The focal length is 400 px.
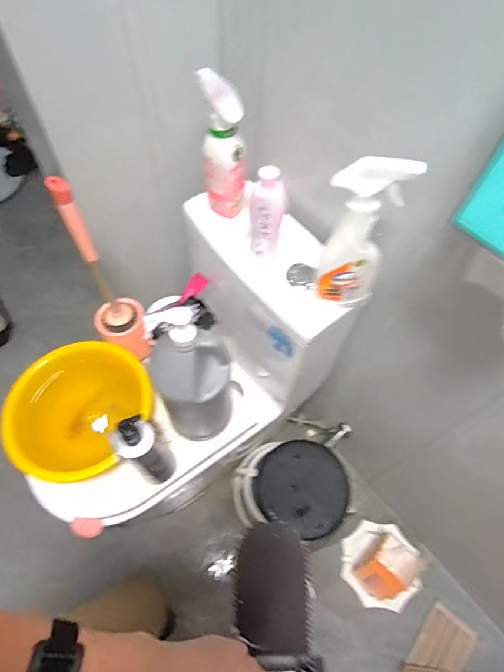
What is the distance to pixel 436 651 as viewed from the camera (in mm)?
1041

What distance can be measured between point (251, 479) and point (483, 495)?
0.627 m

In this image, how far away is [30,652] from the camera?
297 mm

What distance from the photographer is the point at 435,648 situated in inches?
41.07

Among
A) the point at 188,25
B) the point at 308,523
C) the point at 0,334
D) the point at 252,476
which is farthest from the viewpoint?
the point at 0,334

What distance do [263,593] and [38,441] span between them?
2.002 feet

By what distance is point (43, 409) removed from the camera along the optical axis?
0.845m

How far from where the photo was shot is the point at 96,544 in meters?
1.083

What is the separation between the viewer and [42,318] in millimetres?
1492

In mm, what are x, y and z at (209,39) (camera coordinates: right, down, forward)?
(-72, -500, 660)

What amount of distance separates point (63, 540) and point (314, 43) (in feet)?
4.104

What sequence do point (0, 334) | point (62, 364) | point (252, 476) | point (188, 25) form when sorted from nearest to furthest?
1. point (188, 25)
2. point (62, 364)
3. point (252, 476)
4. point (0, 334)

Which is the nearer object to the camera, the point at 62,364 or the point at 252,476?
the point at 62,364

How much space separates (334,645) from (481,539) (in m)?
0.486

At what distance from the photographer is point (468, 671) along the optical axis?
1.034 metres

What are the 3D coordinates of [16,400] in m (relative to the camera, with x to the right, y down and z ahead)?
(-0.484, 0.131, 0.815)

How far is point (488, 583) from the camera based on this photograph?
103.9cm

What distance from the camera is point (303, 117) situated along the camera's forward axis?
0.686 m

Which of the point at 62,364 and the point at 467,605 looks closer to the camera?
the point at 62,364

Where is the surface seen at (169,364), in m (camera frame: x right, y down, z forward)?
(-0.132, 0.046, 0.638)

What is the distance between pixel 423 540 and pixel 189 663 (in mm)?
1085

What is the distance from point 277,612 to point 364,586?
0.533 meters
